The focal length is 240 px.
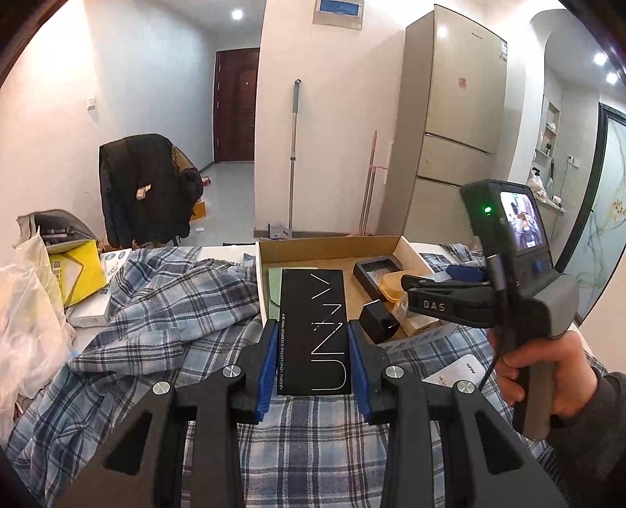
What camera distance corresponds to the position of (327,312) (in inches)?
4.74

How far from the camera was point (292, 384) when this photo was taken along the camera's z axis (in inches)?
4.01

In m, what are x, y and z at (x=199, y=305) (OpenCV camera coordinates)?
(-0.136, 0.050, 0.264)

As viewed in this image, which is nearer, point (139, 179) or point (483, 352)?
point (483, 352)

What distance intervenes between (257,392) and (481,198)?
0.553 feet

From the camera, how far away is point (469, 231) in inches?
52.43

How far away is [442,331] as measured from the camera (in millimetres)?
255

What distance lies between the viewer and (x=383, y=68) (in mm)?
1141

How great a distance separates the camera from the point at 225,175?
3.228 metres

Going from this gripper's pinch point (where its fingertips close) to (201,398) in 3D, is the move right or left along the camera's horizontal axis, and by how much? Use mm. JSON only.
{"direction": "left", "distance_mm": 34}

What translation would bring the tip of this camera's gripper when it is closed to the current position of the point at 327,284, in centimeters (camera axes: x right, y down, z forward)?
(0.8, -2.4, -0.2)

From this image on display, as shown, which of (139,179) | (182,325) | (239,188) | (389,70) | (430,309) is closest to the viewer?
(430,309)

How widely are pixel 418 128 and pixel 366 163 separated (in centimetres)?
51.8

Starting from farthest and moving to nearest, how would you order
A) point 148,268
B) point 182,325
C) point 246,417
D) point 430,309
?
point 148,268 > point 182,325 > point 430,309 > point 246,417

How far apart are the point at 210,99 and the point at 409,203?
3.772 meters

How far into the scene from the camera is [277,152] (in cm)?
148.0

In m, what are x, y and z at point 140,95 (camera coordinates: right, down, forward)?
(-1.629, -1.598, 1.394)

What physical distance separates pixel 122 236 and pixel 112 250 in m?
0.264

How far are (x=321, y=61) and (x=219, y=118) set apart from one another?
10.049 feet

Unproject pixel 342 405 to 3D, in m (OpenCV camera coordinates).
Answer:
(0.028, 0.134, 0.199)

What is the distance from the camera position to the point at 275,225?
1.798m

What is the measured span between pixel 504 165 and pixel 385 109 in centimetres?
91.3

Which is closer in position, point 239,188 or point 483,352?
point 483,352

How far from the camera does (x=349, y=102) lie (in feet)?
4.245

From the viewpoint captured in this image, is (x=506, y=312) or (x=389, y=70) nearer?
(x=506, y=312)

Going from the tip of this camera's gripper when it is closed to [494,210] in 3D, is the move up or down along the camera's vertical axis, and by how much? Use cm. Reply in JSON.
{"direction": "up", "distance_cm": 7.0}

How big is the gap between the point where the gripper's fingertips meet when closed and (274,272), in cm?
20.7
